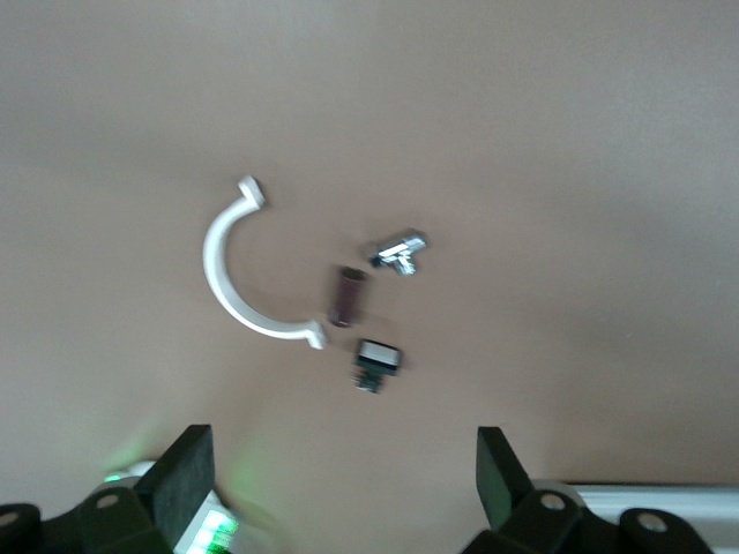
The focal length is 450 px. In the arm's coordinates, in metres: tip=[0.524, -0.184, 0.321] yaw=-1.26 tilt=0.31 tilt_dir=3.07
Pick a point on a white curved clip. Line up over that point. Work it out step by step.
White curved clip: pixel (214, 248)
Going straight down, the gripper lands at: (399, 227)
Offset right in the picture ≈ -0.198 m
Offset up in the picture ≈ -0.022 m
Picture right, in the arm's axes = (cos(yaw), sin(yaw)) = (cos(-1.26), sin(-1.26)) = (0.306, -0.952)
Picture up, in the arm's axes = (-sin(yaw), cos(yaw)) = (0.952, 0.306)
Move = offset right × picture right + offset up × picture up = -0.198 × (0.306, -0.952) + (-0.022) × (0.952, 0.306) = (-0.082, 0.182) m
Target = tip + move = (0.524, -0.184) + (-0.082, 0.182) = (0.442, -0.002) m
Distance to move = √((-0.082)² + 0.182²) = 0.200 m
Lined up to begin with (within 0.02 m)? 0.200 ≥ 0.02, so no
